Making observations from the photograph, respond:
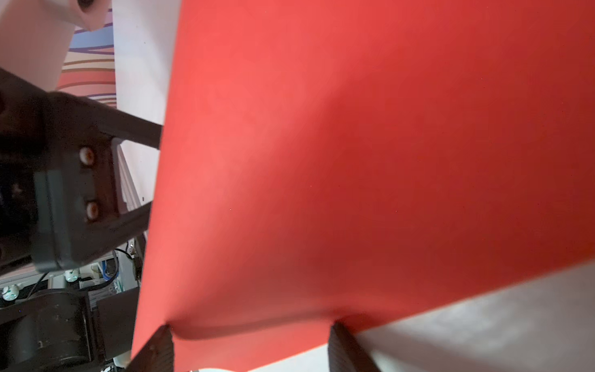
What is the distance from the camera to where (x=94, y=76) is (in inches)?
15.34

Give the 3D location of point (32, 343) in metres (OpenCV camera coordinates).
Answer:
(-0.249, 0.138, 0.219)

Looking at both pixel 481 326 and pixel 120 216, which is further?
pixel 120 216

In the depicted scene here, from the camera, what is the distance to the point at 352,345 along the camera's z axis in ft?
0.274

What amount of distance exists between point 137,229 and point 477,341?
4.85 inches

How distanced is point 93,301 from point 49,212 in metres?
0.255

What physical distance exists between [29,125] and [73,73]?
40.2 centimetres

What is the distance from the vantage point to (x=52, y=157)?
9.5 cm

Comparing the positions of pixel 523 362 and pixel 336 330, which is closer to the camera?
pixel 523 362

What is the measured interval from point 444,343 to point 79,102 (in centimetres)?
14.6

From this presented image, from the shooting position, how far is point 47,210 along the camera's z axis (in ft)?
0.316

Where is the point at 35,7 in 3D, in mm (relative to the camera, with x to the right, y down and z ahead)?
(-114, -73, 102)

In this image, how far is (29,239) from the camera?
9.6cm

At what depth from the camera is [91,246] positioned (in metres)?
0.102

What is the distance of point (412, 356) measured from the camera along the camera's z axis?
80 millimetres

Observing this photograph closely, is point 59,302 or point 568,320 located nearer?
point 568,320

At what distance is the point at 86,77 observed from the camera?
384mm

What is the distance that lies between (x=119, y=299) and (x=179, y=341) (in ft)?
0.842

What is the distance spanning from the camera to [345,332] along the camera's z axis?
0.089 metres

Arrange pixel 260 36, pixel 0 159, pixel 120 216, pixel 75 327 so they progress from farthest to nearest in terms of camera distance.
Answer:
pixel 75 327, pixel 120 216, pixel 0 159, pixel 260 36

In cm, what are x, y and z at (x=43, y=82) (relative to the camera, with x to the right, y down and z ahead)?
(-12.2, -4.7, 11.3)

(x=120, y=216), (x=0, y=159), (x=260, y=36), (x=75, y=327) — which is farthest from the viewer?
(x=75, y=327)

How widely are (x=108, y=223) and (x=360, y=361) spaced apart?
10.7 centimetres
